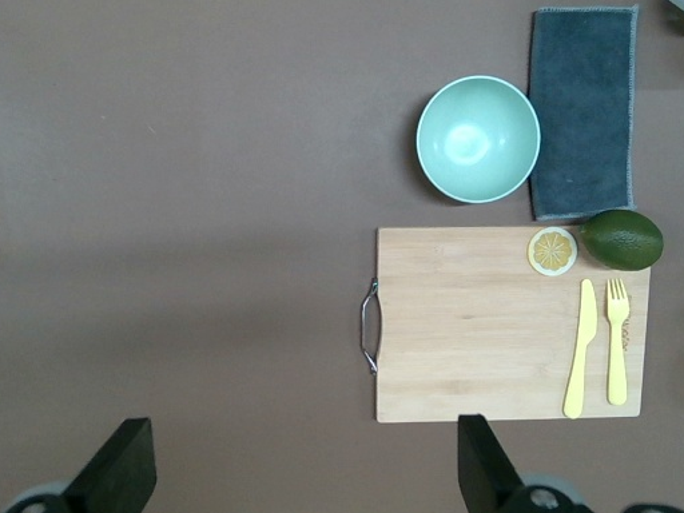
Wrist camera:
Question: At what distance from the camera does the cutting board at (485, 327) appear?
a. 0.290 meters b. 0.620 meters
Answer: b

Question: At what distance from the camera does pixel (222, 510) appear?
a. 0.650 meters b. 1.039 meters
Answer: a

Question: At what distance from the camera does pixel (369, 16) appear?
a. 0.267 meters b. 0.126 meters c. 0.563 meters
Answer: c

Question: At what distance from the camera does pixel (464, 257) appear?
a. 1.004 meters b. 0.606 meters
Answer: b

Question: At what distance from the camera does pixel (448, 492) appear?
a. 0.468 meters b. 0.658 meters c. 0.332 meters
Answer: b

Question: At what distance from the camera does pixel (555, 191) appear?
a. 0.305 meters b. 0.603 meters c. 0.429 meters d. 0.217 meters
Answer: b

